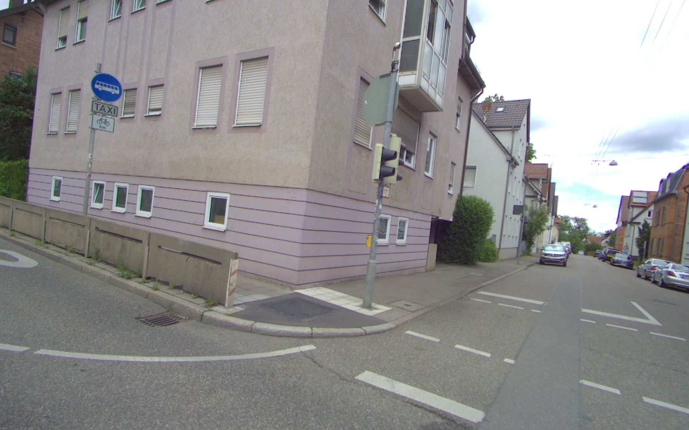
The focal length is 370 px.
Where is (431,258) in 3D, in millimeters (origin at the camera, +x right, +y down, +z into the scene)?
(3165, 1527, 13261)

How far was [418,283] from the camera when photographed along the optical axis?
32.7 ft

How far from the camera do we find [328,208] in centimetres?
744

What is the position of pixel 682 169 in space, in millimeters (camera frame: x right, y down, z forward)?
(33789, -4366, 36835)

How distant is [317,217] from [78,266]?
4596mm

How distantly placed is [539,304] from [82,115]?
1435 centimetres

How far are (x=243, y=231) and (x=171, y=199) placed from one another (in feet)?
8.74

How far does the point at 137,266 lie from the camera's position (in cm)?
651

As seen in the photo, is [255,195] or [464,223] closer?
[255,195]

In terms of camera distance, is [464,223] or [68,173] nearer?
[68,173]

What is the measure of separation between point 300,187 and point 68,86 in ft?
34.9

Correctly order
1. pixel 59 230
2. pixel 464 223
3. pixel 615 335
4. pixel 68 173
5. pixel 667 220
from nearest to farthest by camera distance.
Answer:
1. pixel 615 335
2. pixel 59 230
3. pixel 68 173
4. pixel 464 223
5. pixel 667 220

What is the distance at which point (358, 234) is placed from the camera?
28.2 feet

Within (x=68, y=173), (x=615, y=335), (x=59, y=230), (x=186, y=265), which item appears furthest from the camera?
(x=68, y=173)

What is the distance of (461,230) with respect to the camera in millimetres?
17651

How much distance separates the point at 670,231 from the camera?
3613cm

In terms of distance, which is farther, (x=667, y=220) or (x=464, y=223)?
(x=667, y=220)

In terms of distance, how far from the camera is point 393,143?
654 centimetres

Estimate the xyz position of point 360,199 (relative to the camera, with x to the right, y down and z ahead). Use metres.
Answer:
(0.37, -0.35, 8.47)

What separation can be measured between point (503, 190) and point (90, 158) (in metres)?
22.1

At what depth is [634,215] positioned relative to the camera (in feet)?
200

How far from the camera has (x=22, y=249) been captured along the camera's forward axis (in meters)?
8.13

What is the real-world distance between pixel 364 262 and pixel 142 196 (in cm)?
611
